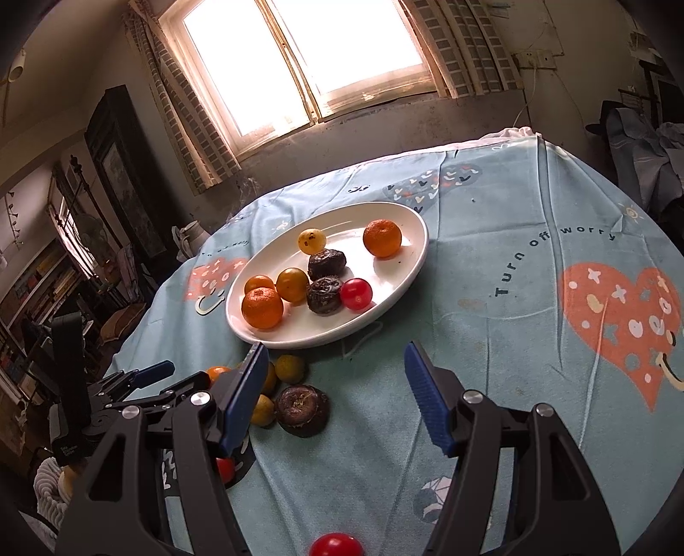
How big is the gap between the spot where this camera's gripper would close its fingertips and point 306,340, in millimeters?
80

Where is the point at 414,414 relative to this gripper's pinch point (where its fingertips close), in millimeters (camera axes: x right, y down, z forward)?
(49, 54, 24)

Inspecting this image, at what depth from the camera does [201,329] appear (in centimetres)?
34.6

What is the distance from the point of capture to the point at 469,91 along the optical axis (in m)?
0.622

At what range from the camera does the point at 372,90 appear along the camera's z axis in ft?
2.884

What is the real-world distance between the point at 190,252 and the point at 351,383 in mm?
1130

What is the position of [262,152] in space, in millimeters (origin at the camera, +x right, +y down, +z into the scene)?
(-381, -631, 1169)

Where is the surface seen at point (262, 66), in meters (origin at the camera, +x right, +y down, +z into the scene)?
(-0.356, -0.989, 0.890)

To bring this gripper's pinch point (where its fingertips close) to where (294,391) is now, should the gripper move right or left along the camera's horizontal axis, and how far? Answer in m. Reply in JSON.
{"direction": "left", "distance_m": 0.035}

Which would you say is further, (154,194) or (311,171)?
(154,194)

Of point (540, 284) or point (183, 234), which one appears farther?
point (183, 234)

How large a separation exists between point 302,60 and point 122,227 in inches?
68.35

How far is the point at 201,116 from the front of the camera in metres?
0.978

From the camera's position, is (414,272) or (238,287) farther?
(238,287)

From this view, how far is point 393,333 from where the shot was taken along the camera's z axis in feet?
0.709

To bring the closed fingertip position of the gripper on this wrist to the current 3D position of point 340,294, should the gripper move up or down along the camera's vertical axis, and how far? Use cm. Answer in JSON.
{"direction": "up", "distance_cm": 2.2}

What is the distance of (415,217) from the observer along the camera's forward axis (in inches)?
11.51

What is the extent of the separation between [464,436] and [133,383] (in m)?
0.296

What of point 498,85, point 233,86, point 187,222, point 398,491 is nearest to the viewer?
point 398,491

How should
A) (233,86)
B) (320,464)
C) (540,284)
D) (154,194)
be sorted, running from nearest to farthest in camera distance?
1. (320,464)
2. (540,284)
3. (233,86)
4. (154,194)

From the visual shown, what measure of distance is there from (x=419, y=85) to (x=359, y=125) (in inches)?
12.50

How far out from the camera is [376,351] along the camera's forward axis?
209 millimetres

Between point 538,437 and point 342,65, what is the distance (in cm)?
122.5

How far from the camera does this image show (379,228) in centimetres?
28.6

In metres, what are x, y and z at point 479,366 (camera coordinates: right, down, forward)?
(0.098, 0.061, 0.157)

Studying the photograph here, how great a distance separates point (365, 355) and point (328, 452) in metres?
0.086

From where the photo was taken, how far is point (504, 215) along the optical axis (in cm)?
25.8
